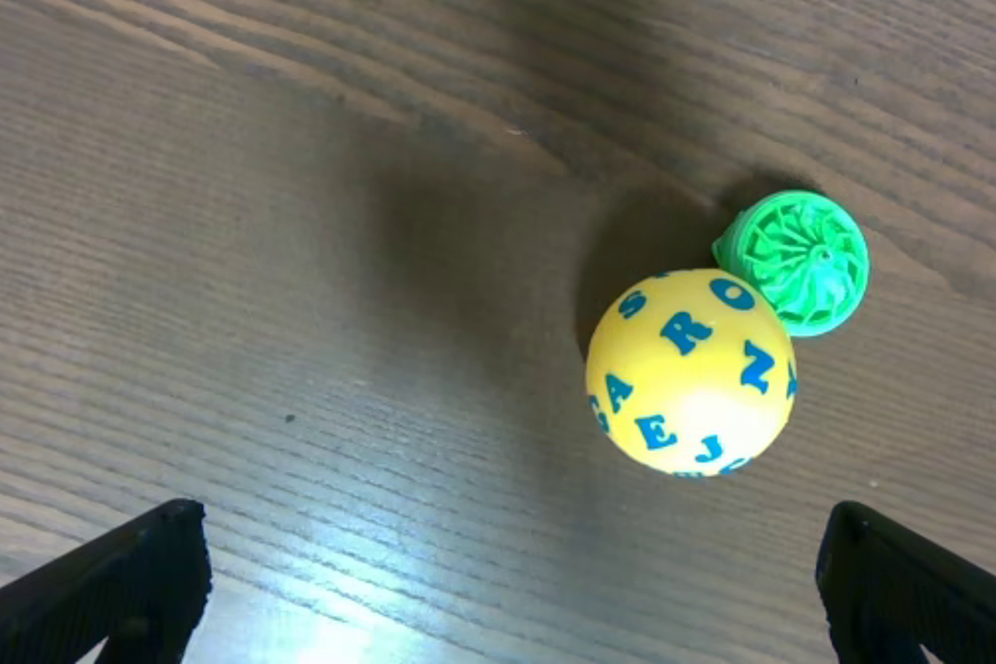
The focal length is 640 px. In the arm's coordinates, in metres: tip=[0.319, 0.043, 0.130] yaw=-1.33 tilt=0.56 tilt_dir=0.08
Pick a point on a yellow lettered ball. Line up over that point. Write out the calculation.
Yellow lettered ball: at (690, 350)
Spot straight below the gripper: (461, 438)
Offset right in the image ≈ 0.061 m
Offset up in the image ≈ 0.030 m
Image right, in the arm's axes = (cos(yaw), sin(yaw)) = (cos(-1.33), sin(-1.33)) = (0.238, -0.971)
Image up, in the arm's axes = (-sin(yaw), cos(yaw)) = (0.971, 0.238)
Move = offset right × image right + offset up × image up = 0.061 × (0.238, -0.971) + 0.030 × (0.971, 0.238) = (0.044, -0.052) m
New position = tip + move = (0.319, 0.043) + (0.044, -0.052) = (0.363, -0.009) m
Distance to move = √(0.044² + (-0.052)²) = 0.068 m
Lined up before moving (within 0.02 m)? 0.068 ≥ 0.02, so no
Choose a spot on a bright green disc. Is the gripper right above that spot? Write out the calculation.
Bright green disc: at (791, 246)
Spot straight below the gripper: (461, 438)
Offset right in the image ≈ 0.109 m
Offset up in the image ≈ 0.068 m
Image right, in the arm's axes = (cos(yaw), sin(yaw)) = (cos(-1.33), sin(-1.33)) = (0.238, -0.971)
Image up, in the arm's axes = (-sin(yaw), cos(yaw)) = (0.971, 0.238)
Move = offset right × image right + offset up × image up = 0.109 × (0.238, -0.971) + 0.068 × (0.971, 0.238) = (0.092, -0.090) m
New position = tip + move = (0.319, 0.043) + (0.092, -0.090) = (0.411, -0.047) m
Distance to move = √(0.092² + (-0.090)²) = 0.129 m
Lined up (within 0.02 m)? 0.129 ≥ 0.02, so no
